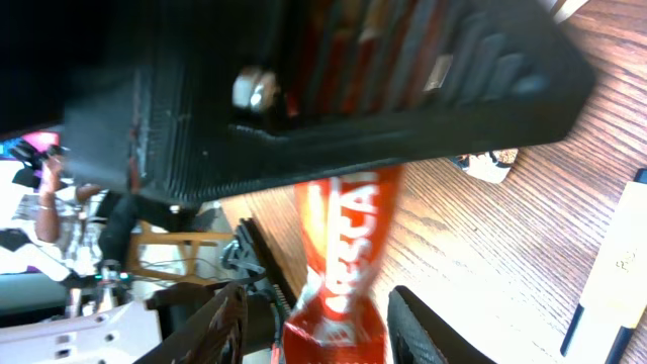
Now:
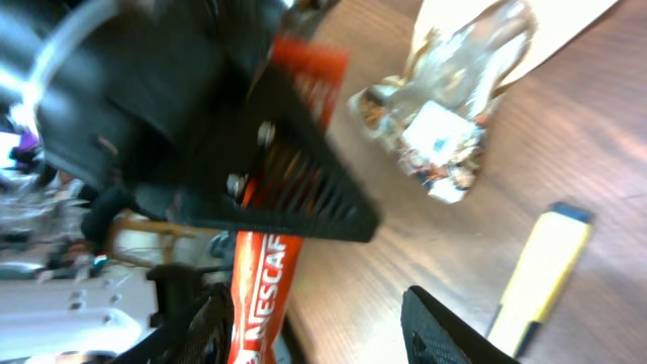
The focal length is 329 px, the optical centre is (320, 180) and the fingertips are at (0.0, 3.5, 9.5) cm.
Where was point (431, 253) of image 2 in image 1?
[473, 246]
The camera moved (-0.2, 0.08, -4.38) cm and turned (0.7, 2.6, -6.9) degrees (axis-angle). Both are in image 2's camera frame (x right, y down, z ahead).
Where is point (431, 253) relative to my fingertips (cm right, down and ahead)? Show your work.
In image 1: (473, 246)
Lens distortion: small
Corrected for the turn = (473, 246) rotated by (-0.7, -2.6, 6.9) degrees = (447, 266)
Disparity in x = 447 − 431 = 16 px
Pixels from centre = 447 − 320 = 127 px
Depth = (focal length × move right − pixels from centre × move ahead) / disparity = (329 × (-0.2) − 127 × (-4.38)) / 16 = (-65.8 − (-556.26)) / 16 = 490.46 / 16 = 30.7 cm
Right of the camera = (x − centre x) × depth / focal length = (431 − 320) × 30.7 / 329 = 10.4 cm
Down from the camera = (y − centre y) × depth / focal length = (253 − 180) × 30.7 / 329 = 6.8 cm
From the fingertips = (right, down, depth) − fingertips = (10.4, 6.8, 30.7) − (0.0, 3.5, 9.5) = (10.4, 3.3, 21.2) cm
Between the fingers? no
